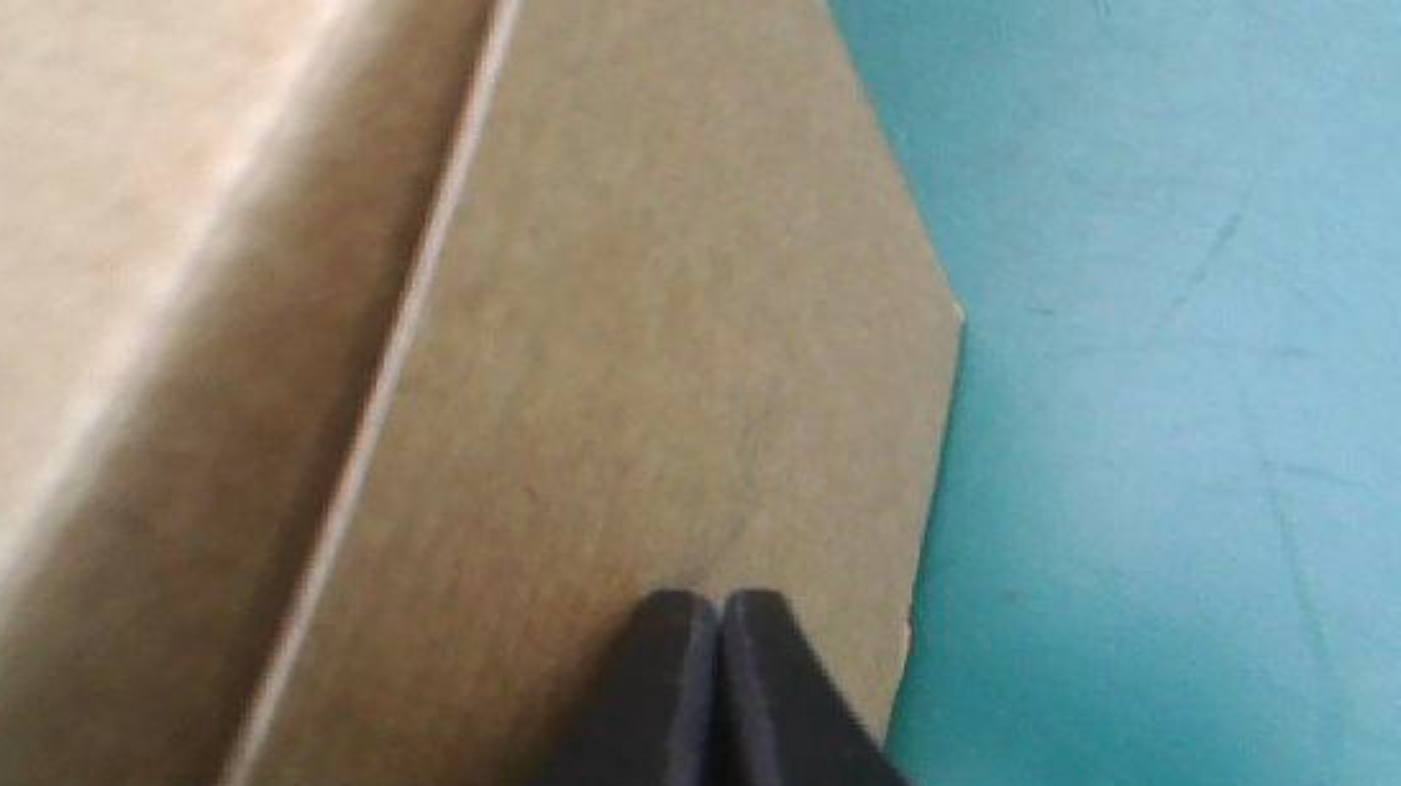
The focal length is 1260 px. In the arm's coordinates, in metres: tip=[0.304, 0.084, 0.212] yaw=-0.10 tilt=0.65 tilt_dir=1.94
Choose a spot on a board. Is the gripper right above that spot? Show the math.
Board: at (605, 308)
Going straight down, the gripper lands at: (905, 657)
Gap right in the image ≈ -0.001 m
Gap up in the image ≈ 0.031 m
Image right, in the arm's axes = (cos(yaw), sin(yaw)) = (cos(-0.10), sin(-0.10)) = (0.995, -0.100)
Image up, in the arm's axes = (-sin(yaw), cos(yaw)) = (0.100, 0.995)
Move = gap right × image right + gap up × image up = -0.001 × (0.995, -0.100) + 0.031 × (0.100, 0.995) = (0.002, 0.031) m
Goal = tip + move = (0.304, 0.084) + (0.002, 0.031) = (0.306, 0.115) m
Length of the move = √(0.002² + 0.031²) = 0.031 m
Lined up (within 0.02 m)? 0.031 ≥ 0.02, so no
